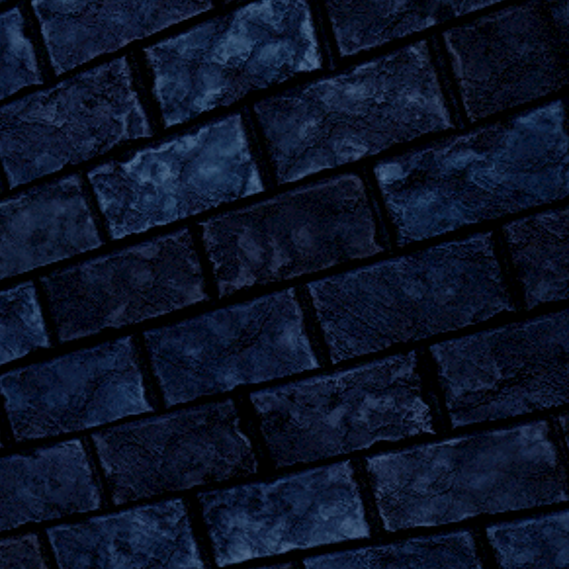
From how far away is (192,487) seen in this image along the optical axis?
1357mm

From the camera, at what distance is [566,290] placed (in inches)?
49.5

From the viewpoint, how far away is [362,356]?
51.1 inches

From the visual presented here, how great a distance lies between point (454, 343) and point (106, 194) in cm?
77

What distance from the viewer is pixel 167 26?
49.3 inches

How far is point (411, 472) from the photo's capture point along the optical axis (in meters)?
1.32

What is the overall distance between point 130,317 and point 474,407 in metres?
0.72

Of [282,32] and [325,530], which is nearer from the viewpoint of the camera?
[282,32]

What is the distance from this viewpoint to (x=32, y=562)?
4.62ft

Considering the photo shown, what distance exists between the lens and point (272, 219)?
128 cm

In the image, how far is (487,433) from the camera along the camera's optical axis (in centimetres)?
130

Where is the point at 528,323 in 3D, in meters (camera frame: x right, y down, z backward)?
(0.45, 0.07, -1.27)

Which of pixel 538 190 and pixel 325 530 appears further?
pixel 325 530

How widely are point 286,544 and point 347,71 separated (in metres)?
0.98

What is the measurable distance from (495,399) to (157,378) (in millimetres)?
681

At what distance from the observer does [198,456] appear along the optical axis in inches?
53.0

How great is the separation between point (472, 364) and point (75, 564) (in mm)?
985

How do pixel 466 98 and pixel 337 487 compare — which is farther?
pixel 337 487

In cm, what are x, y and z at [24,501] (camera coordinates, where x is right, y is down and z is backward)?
(-61, 51, -139)

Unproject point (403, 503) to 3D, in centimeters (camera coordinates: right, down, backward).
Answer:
(23, 45, -132)

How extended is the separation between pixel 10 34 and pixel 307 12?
2.07 feet
